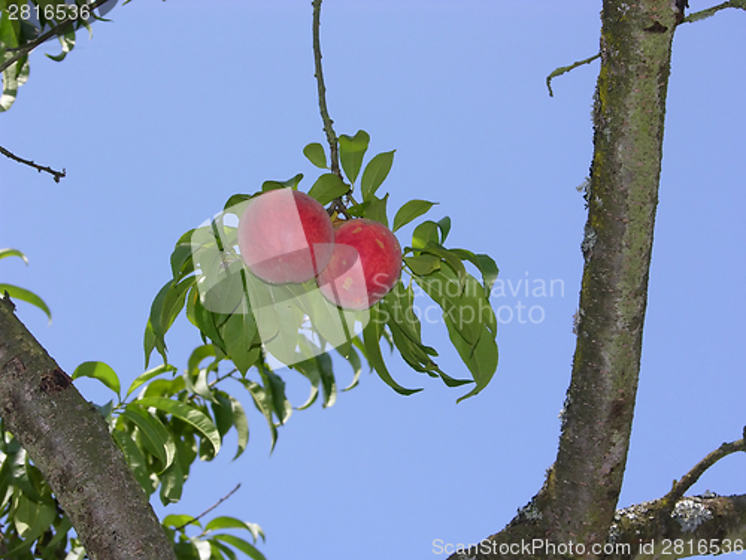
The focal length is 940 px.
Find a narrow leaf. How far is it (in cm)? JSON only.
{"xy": [185, 417], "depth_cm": 93.8}
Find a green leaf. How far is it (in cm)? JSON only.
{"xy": [376, 354], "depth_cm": 70.7}
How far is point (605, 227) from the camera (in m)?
0.71
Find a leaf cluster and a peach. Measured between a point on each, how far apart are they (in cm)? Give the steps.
Leaf cluster: at (315, 318), depth ≈ 69.1 cm
Peach: at (285, 236), depth ≈ 63.1 cm
Gap across the image ≈ 6.0 cm
Depth gap = 69.1 − 63.1 = 6.0 cm
Straight-line distance = √(gap across the image² + depth gap²) = √(6.0² + 6.0²) = 8.5 cm
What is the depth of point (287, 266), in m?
0.65
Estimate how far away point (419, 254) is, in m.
0.70
